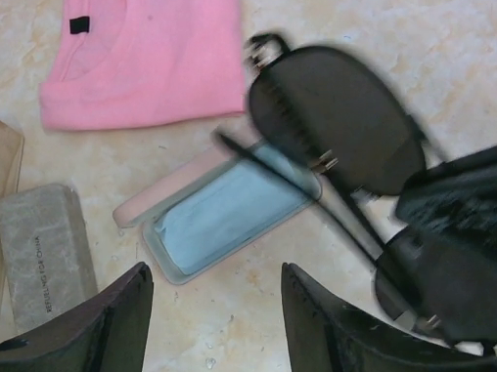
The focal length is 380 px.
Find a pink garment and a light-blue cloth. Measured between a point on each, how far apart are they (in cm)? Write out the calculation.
Pink garment: at (158, 60), depth ≈ 36.3 cm
Light-blue cloth: at (245, 201), depth ≈ 35.5 cm
Offset across the image ≈ 15.9 cm
Depth offset = 36.3 - 35.5 = 0.8 cm
Straight-line distance = √(offset across the image² + depth offset²) = √(15.9² + 0.8²) = 15.9 cm
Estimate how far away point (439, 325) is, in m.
0.13
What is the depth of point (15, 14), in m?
0.41
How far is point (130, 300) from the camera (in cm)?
11.3
